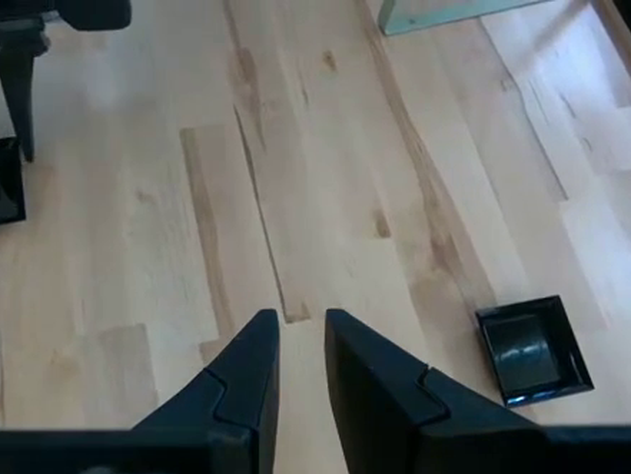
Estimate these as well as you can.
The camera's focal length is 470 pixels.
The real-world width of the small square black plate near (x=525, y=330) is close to 5.8 centimeters.
